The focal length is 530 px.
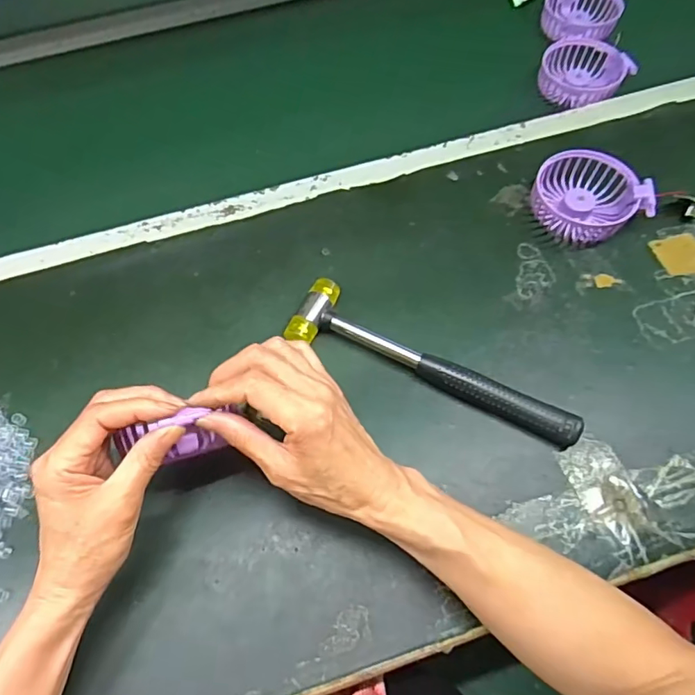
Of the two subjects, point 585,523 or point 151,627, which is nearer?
point 151,627

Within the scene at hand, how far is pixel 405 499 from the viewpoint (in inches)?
12.93

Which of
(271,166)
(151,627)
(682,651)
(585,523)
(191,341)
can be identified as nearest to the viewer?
(682,651)

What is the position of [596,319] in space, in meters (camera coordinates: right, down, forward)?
(0.213, -0.023, 0.475)

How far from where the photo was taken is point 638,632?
1.048 ft

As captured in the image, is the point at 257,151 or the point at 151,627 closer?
the point at 151,627

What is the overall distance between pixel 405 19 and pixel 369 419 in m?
0.532

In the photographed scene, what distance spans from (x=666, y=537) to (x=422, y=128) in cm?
44.5

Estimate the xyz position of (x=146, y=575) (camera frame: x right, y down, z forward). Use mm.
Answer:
(-144, 163, 361)

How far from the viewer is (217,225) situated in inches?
20.15

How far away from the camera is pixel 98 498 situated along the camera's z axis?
28.7cm

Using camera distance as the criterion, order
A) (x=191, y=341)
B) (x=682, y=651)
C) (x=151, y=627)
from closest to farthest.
1. (x=682, y=651)
2. (x=151, y=627)
3. (x=191, y=341)

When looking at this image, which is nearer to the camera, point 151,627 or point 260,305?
point 151,627

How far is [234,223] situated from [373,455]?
0.959 feet

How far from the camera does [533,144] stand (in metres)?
0.579

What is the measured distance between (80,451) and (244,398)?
96mm

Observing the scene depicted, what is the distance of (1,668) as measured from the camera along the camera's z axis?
0.889ft

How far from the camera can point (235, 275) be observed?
1.592 feet

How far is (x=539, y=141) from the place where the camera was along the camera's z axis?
0.585 m

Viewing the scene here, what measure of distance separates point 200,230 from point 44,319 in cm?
16.4

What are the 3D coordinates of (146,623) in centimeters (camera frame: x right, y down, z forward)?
(-13.9, 19.1, 34.7)

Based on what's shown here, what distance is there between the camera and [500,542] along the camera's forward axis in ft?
1.091

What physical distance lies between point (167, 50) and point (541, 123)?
1.548ft
